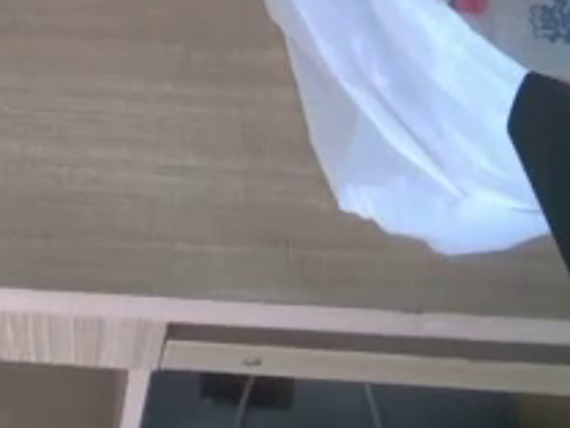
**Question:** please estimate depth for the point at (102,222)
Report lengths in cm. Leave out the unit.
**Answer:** 43.4

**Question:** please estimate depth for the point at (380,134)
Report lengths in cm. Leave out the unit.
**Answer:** 41.4

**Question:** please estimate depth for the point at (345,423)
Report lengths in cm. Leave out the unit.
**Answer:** 112.4

